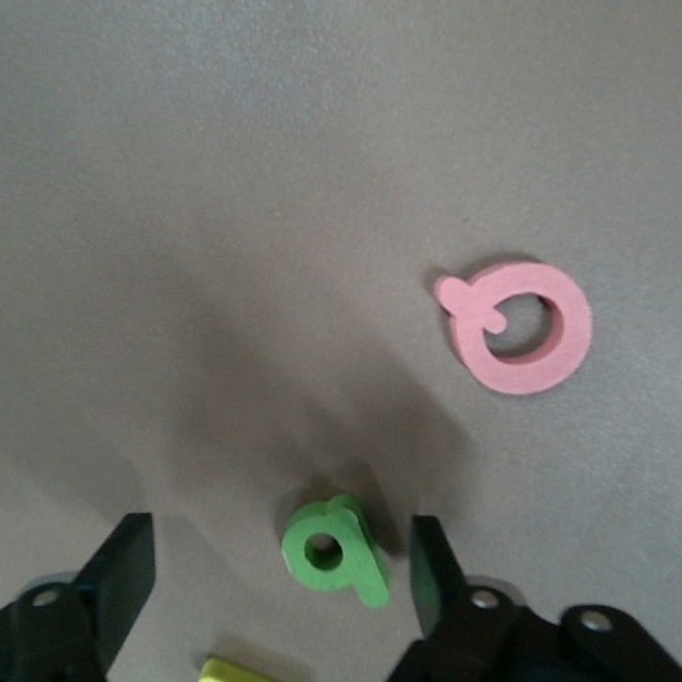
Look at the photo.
Pointing the fingers straight at the small green letter at [336, 550] calls for a shift of 0.016 m to the right and 0.004 m up.
